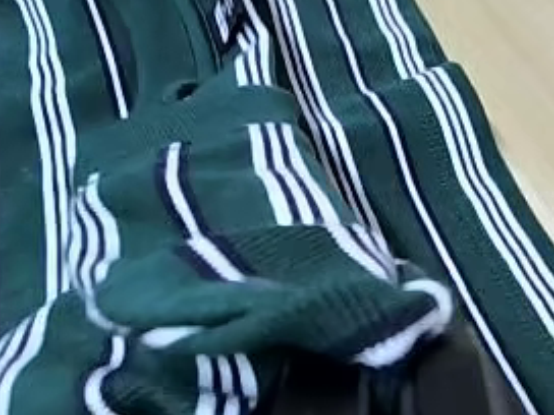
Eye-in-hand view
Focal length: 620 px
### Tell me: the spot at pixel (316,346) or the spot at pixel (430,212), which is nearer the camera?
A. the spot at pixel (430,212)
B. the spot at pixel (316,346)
B.

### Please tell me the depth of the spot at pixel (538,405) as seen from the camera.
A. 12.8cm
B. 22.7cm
A.

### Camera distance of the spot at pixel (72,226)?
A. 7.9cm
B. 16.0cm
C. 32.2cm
B.

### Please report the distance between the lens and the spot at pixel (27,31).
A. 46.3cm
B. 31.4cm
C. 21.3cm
C.

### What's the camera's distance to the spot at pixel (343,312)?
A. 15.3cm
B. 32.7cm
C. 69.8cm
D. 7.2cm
D.

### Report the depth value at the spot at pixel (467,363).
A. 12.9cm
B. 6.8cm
B.

